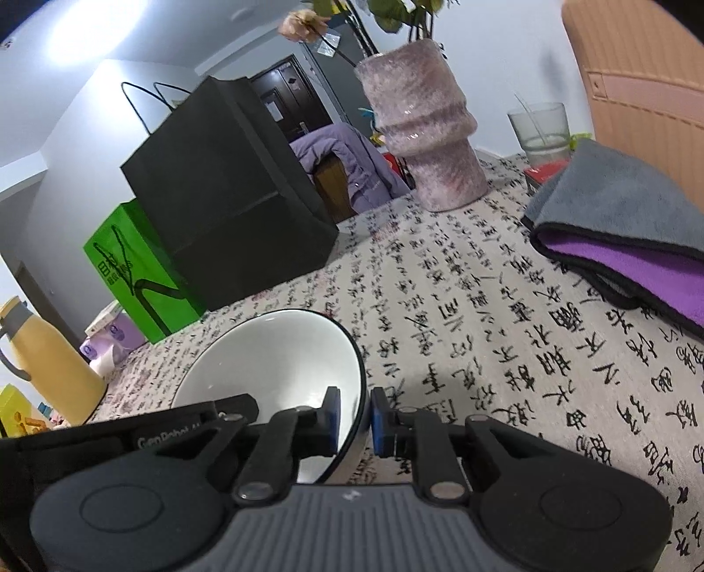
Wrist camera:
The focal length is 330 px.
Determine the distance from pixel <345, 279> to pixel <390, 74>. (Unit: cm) Roughly 28.6 centimeters.
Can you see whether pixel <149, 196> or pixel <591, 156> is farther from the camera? Pixel <149, 196> is deeper.
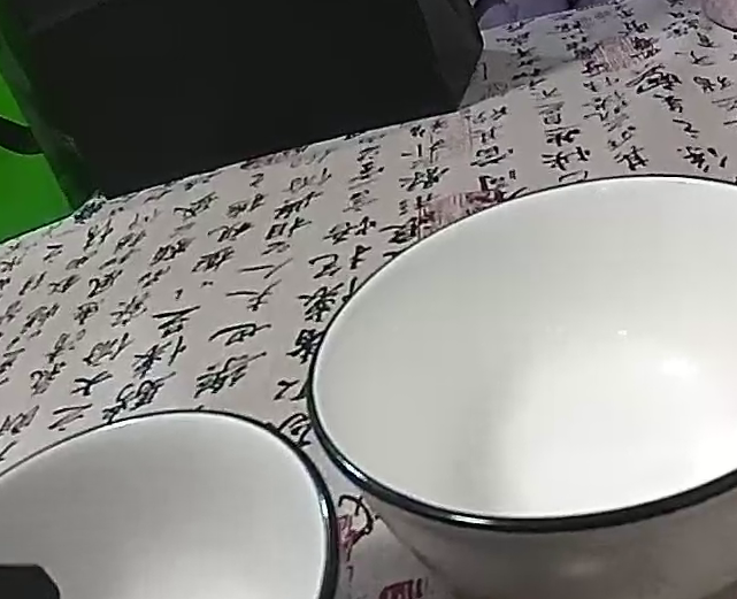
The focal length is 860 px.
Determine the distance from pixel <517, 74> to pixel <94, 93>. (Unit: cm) Roughly 27.3 centimeters.
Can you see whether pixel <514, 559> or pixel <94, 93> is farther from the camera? Pixel <94, 93> is deeper.
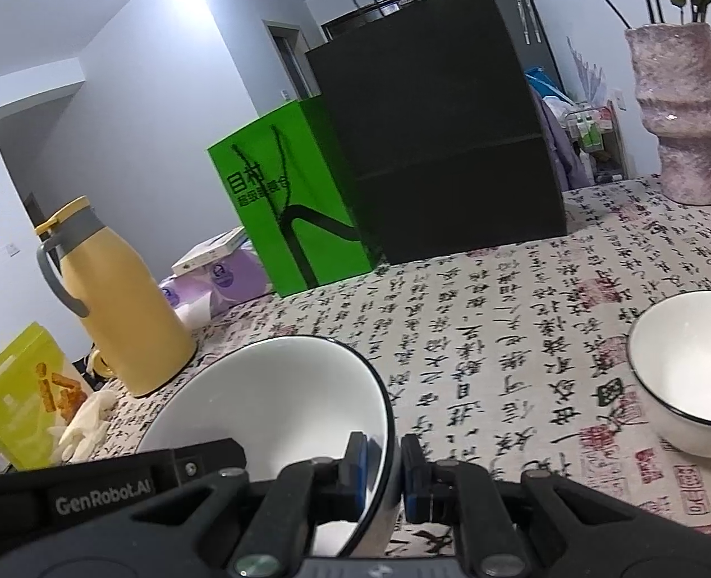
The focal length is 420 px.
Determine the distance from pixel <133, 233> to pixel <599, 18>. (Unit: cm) Roughly 386.2 centimeters.
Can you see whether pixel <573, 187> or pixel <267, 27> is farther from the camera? Pixel <267, 27> is deeper.
